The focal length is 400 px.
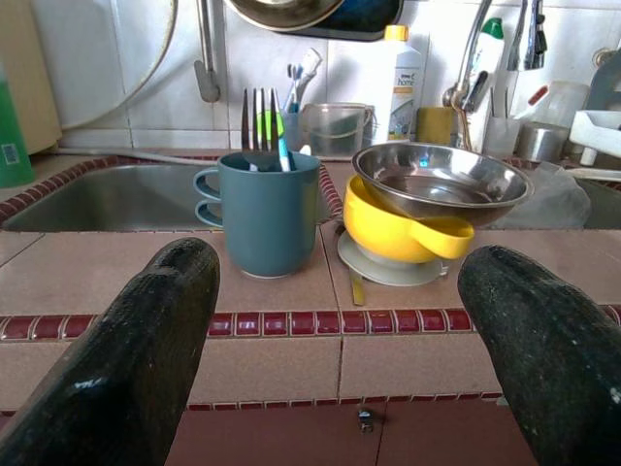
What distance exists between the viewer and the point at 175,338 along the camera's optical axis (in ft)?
0.234

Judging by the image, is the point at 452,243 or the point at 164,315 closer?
the point at 164,315

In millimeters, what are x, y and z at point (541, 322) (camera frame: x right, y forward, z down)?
(42, 71, 17)

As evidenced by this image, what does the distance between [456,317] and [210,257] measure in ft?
0.784

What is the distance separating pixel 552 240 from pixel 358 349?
10.82 inches

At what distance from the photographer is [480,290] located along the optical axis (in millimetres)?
93

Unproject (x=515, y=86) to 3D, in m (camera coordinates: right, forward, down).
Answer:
(0.407, 0.775, -0.287)

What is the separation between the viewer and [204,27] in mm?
661

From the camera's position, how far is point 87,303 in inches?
11.41

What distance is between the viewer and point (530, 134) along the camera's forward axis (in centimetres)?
75.7

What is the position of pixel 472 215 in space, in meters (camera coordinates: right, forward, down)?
(0.111, 0.271, -0.010)

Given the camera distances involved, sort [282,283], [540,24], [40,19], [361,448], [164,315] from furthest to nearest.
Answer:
[40,19] > [540,24] > [361,448] > [282,283] > [164,315]

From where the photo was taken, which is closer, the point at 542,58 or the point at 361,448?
the point at 361,448

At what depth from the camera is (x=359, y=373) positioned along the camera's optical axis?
291mm

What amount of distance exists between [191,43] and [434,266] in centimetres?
60.5

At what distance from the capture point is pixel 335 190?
1.794 ft

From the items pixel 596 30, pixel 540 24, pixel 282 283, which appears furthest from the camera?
pixel 596 30

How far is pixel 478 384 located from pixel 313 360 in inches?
5.30

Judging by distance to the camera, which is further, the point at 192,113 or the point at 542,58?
the point at 192,113

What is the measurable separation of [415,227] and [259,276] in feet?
0.438

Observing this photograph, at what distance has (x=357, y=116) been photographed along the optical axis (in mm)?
676

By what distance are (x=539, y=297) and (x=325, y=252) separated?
0.301 meters

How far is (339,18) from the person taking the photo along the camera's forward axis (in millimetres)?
664
